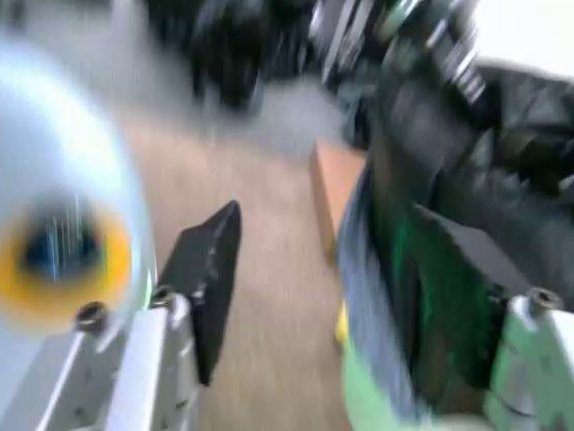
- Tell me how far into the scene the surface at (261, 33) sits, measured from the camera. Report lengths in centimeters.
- 89.7 centimeters
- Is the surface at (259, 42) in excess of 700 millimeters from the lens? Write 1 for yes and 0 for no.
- 1
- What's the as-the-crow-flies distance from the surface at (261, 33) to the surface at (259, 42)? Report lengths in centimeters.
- 1.8 centimeters
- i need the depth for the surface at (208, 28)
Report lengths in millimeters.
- 876 millimeters
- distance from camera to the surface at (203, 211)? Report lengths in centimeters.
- 67.4 centimeters
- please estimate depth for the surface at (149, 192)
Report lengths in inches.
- 25.9 inches
